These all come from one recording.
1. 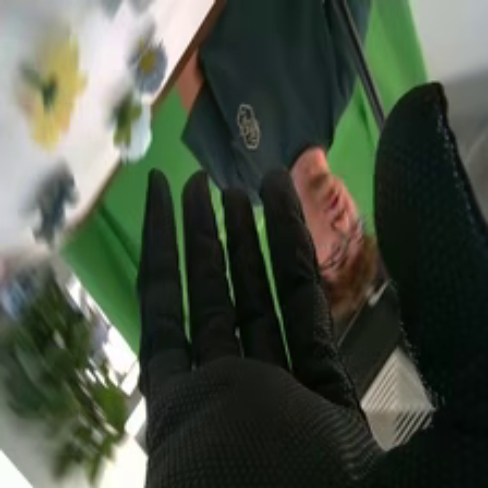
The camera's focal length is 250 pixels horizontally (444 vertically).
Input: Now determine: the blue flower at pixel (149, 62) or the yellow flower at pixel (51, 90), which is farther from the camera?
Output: the blue flower
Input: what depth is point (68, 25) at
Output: 14.7 centimetres
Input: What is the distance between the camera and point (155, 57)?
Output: 24.1 centimetres
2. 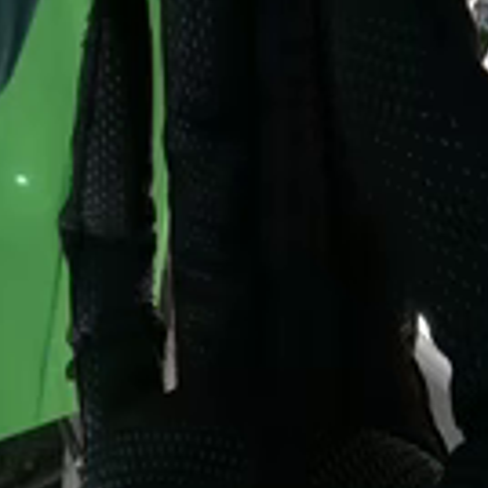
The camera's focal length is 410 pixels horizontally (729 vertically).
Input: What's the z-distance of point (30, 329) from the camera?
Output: 138.2 centimetres
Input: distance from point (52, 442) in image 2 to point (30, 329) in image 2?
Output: 175.5 centimetres
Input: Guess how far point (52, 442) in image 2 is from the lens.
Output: 291.1 centimetres
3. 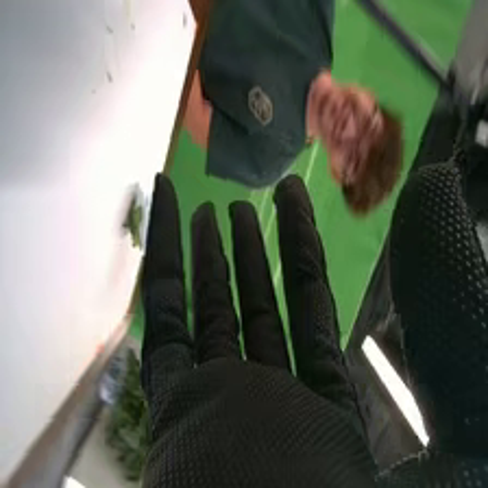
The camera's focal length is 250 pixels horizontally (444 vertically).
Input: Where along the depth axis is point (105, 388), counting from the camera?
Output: 263.9 centimetres
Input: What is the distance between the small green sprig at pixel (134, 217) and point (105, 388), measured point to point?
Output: 285.7 centimetres
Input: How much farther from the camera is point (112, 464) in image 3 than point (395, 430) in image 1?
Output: 75.8 centimetres
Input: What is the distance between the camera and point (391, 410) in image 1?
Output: 186.1 centimetres
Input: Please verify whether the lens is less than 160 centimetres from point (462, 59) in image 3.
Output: no
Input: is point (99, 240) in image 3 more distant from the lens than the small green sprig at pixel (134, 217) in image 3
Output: no
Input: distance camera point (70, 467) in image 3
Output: 233.7 centimetres
